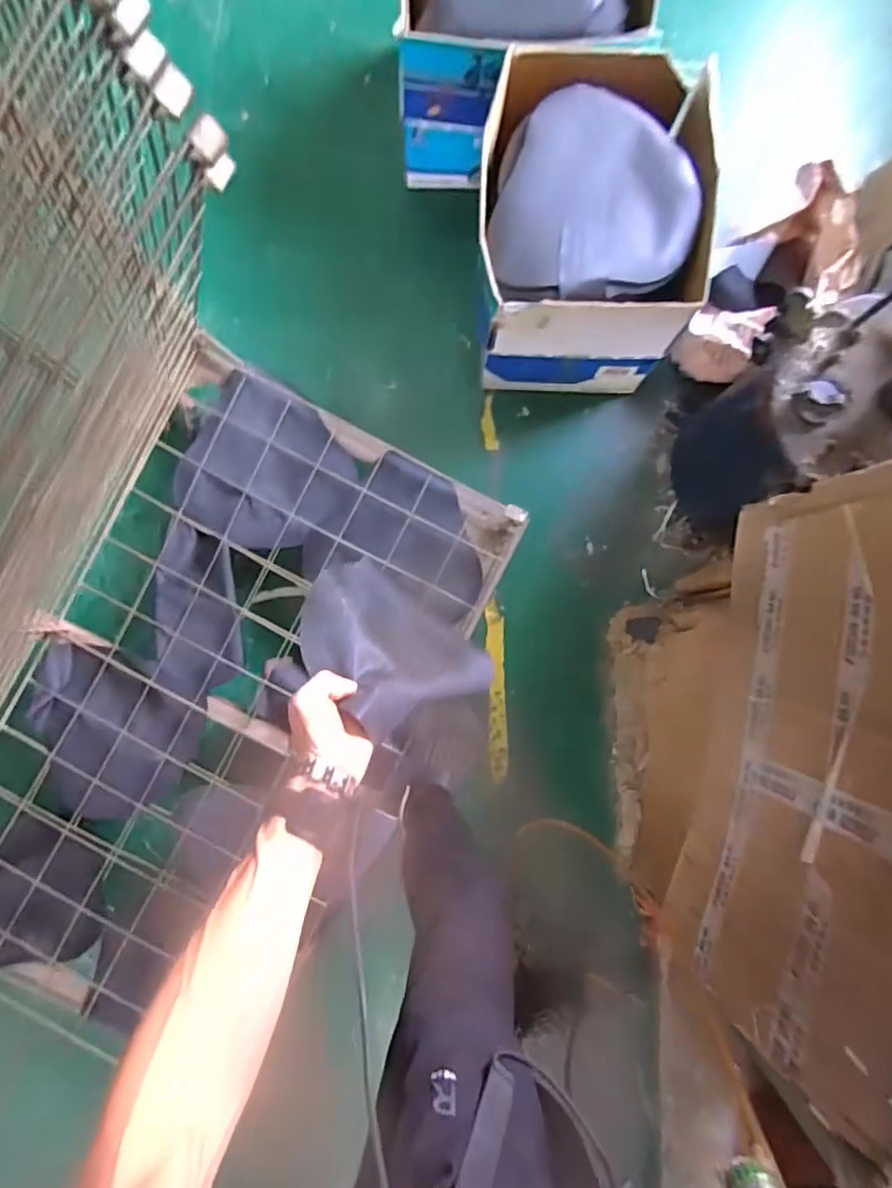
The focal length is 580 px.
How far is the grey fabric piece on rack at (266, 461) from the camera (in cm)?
112.5
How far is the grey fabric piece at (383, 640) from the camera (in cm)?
63.3
